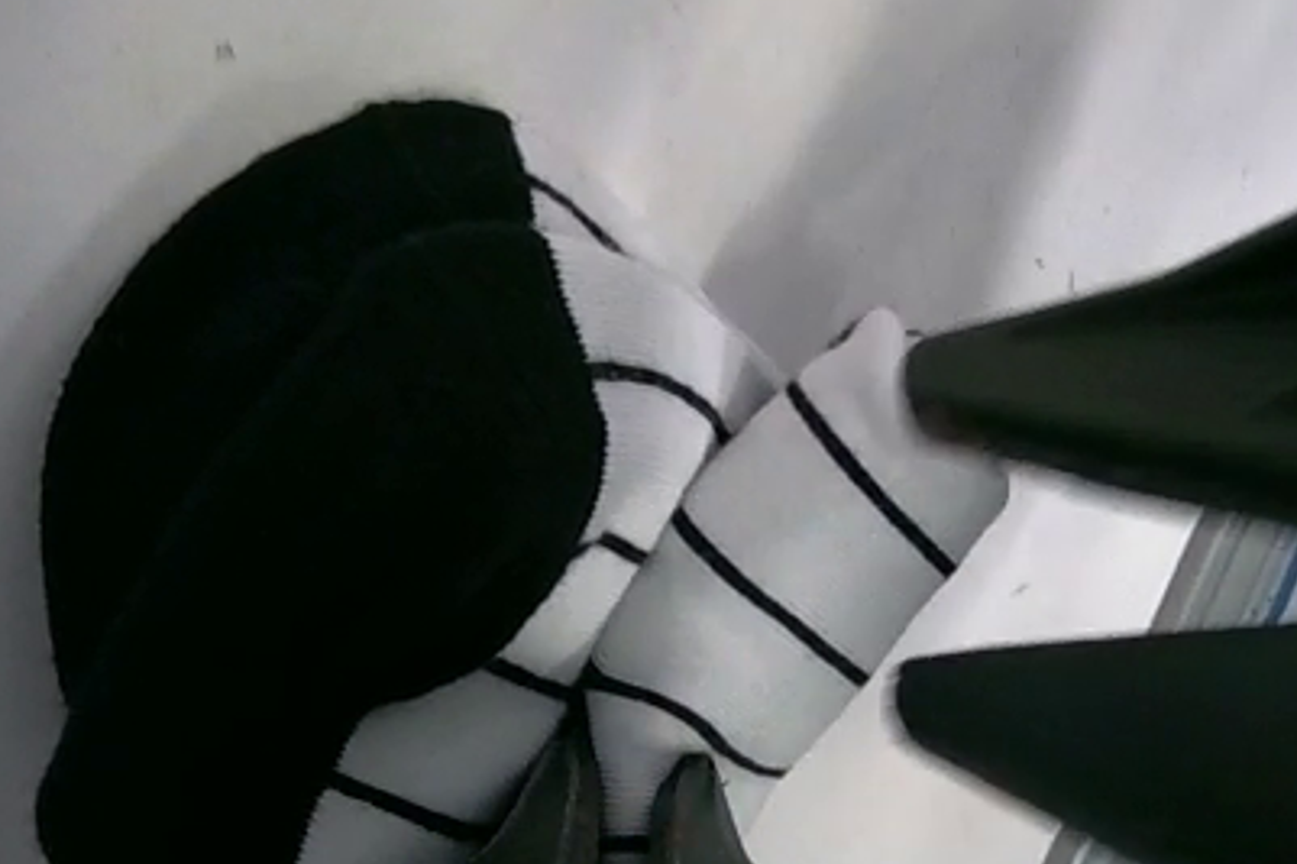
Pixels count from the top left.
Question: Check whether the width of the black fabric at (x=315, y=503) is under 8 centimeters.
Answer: Yep

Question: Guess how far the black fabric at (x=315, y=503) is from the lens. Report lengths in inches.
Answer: 4.1 inches

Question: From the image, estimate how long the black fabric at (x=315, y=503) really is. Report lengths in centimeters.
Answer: 6.3 centimeters

